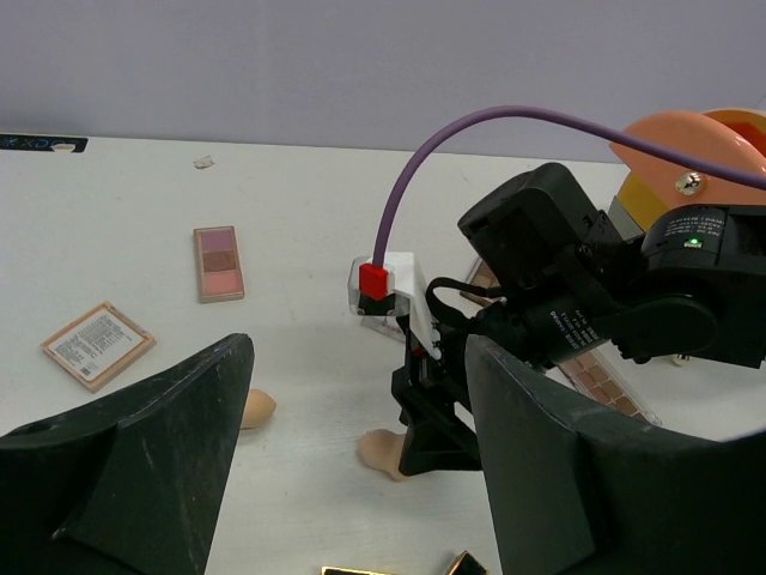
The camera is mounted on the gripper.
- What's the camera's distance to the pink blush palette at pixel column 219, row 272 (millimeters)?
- Estimated at 514 millimeters.
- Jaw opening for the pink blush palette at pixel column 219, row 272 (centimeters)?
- That'd be about 4.6 centimeters.
